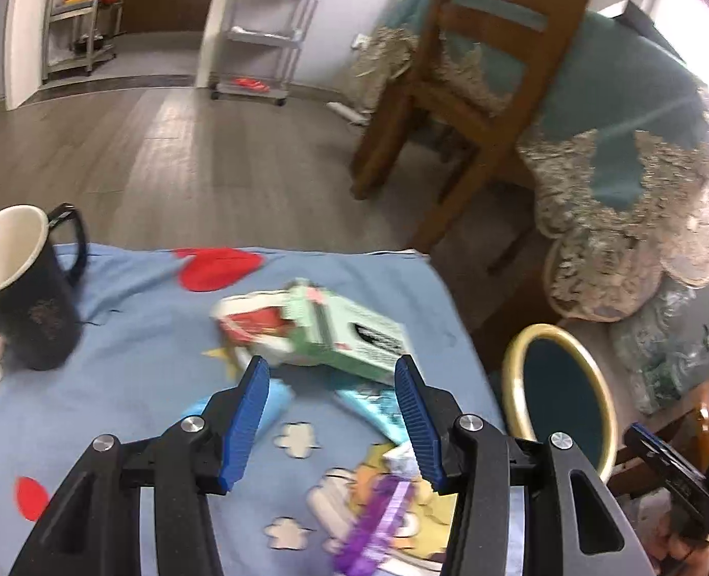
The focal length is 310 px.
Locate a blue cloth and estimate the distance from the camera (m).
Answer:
[131,343], 0.209 m

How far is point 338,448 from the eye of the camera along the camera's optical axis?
0.232 metres

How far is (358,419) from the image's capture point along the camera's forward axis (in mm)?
254

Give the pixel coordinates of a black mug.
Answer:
(24, 286)

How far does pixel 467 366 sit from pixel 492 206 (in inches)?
47.45

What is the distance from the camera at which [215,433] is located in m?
0.070

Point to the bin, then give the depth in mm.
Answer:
[560,399], 428 mm

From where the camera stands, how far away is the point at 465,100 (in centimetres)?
57.5

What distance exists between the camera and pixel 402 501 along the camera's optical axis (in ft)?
0.632

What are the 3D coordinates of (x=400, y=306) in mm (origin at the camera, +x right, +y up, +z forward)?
(52, -21, 348)

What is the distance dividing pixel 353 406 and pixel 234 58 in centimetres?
151.5

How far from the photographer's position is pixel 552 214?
1.450 ft

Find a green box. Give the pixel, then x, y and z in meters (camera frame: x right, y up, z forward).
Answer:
[351,335], at (-0.002, -0.036, 0.239)

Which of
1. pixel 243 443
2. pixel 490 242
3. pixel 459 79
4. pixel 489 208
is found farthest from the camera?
pixel 489 208

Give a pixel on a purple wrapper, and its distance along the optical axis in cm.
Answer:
[376,521], 17.9 cm

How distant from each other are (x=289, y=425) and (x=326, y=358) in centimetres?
7.0

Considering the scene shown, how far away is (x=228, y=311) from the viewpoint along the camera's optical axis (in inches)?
9.51

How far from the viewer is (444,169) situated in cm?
139.4

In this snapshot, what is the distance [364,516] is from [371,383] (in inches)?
4.58

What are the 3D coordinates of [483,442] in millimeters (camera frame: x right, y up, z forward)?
(33, -38, 67)

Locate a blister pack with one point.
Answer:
(376, 409)

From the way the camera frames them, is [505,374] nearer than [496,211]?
Yes

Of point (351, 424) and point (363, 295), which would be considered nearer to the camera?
point (351, 424)
